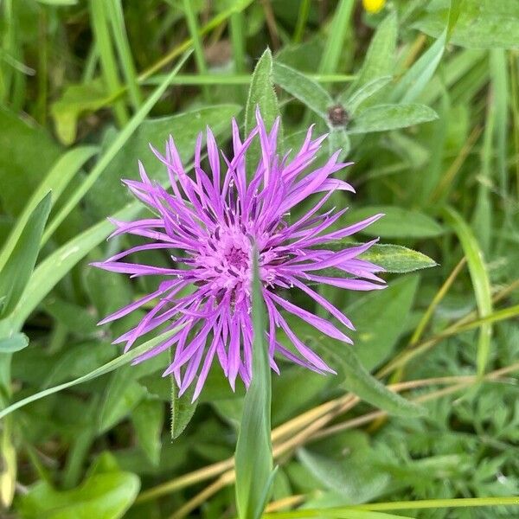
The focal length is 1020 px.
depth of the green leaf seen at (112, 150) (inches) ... 8.7
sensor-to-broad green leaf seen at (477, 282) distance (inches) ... 9.1
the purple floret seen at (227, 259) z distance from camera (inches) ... 7.6
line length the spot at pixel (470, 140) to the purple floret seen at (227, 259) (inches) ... 4.4
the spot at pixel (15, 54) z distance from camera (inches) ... 9.8
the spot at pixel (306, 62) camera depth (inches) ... 10.1
